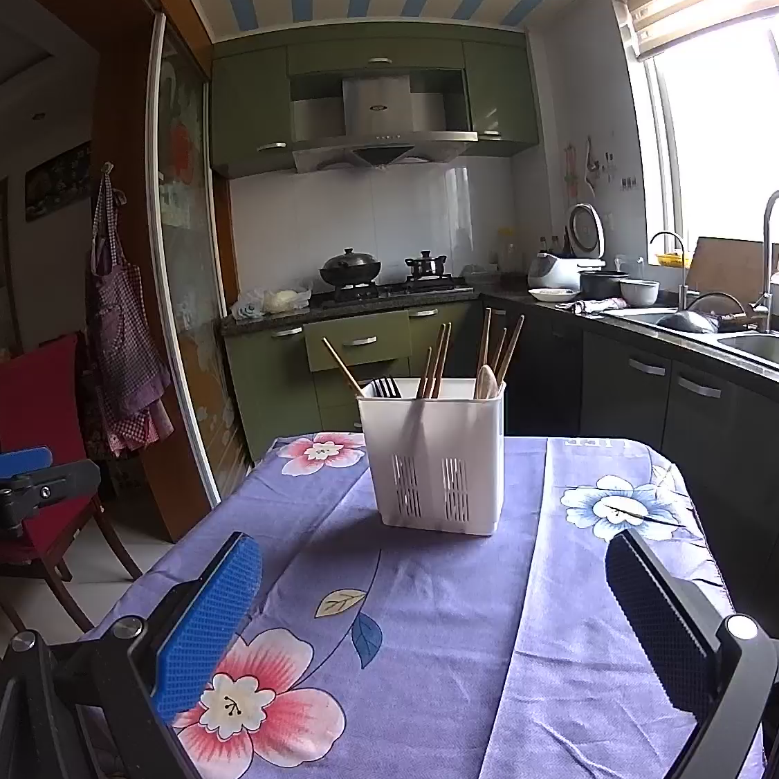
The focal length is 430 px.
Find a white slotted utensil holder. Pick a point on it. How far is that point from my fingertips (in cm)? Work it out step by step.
Where the fingertips would meet: pixel (431, 539), depth ≈ 12.9 cm
White slotted utensil holder: pixel (436, 453), depth ≈ 42.6 cm
Forward = object depth - fingertip depth = 42.6 - 12.9 = 29.7 cm
Right of the fingertips ≈ 0.7 cm
Down from the fingertips ≈ -0.5 cm
Straight-line distance = √(forward² + right² + down²) = √(29.7² + 0.7² + (-0.5)²) = 29.7 cm
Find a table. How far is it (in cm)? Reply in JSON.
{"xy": [432, 622], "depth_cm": 34.6}
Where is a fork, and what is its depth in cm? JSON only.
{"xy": [387, 385], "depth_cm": 46.9}
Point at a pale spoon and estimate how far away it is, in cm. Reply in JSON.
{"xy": [486, 380], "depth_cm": 39.9}
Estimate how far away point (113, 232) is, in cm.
109.7
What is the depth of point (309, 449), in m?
0.71
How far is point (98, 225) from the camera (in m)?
1.05
